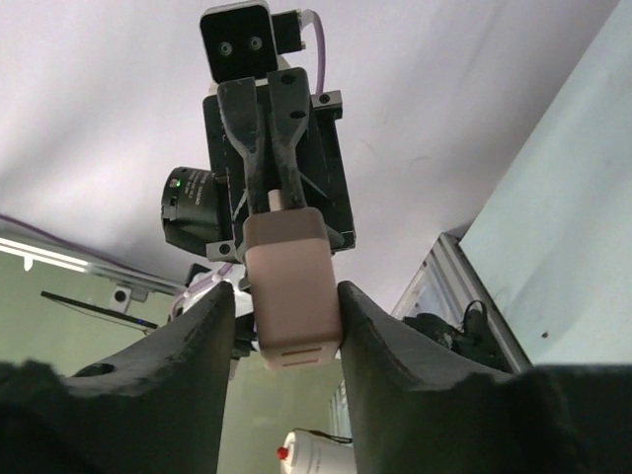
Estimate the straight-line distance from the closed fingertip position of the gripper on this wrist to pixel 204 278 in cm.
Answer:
36.6

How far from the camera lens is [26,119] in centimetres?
69.4

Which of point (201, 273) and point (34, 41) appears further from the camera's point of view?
point (34, 41)

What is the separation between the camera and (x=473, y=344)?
61.4 centimetres

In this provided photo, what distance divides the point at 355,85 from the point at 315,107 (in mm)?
487

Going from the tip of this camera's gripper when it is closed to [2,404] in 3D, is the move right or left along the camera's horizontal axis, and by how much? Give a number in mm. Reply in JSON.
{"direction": "left", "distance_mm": 16}

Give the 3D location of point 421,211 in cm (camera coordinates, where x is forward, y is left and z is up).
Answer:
(83.1, -20.0, 4.8)

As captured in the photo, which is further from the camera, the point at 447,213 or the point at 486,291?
the point at 447,213

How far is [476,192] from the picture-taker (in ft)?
2.667

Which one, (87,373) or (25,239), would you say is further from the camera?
(25,239)

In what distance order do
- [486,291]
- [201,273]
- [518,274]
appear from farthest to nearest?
[486,291], [518,274], [201,273]

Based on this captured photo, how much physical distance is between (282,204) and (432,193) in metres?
0.707

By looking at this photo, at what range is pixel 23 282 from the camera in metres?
0.858

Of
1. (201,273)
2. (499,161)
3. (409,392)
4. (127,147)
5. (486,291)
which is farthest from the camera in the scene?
(499,161)

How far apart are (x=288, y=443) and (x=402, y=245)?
1.493 ft

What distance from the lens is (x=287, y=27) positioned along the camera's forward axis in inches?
9.91

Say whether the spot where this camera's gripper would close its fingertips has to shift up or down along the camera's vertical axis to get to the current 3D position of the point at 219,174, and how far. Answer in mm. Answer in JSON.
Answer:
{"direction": "up", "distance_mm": 52}

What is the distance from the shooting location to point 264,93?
0.223 m

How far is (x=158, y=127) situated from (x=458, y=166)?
1.753 feet

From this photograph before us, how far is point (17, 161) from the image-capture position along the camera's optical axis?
0.732 meters

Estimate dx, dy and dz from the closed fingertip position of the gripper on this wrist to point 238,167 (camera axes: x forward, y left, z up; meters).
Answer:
(0.071, 0.029, 0.054)

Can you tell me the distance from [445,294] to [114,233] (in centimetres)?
64.5

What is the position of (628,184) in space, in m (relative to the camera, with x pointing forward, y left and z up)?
(0.497, -0.349, 0.059)

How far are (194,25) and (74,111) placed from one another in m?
0.255

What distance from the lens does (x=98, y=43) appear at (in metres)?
0.636

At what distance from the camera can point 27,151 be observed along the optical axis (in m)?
0.724

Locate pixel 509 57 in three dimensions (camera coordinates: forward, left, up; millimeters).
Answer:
(685, -302, 281)
